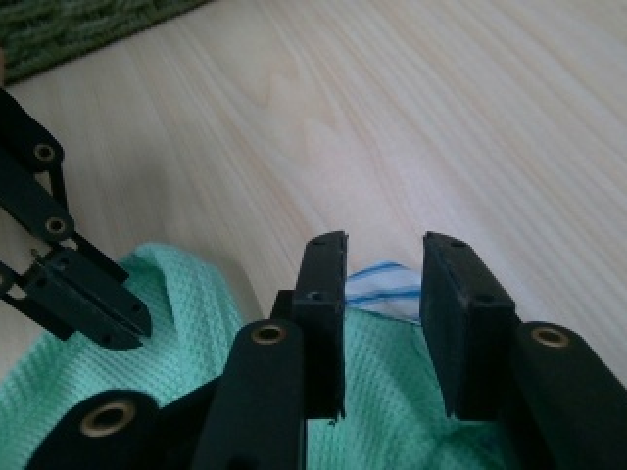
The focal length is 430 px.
> What's the camera depth reading for the cloth at column 171, row 324? A rough figure will do.
16 centimeters
> When you look at this picture and think about how far things are from the camera, which would you say is nearer, the spot at pixel column 136, row 173 or the spot at pixel column 314, row 294?
the spot at pixel column 314, row 294
> Quick one: depth of the spot at pixel column 353, row 216? A rough figure will do.
18 centimeters
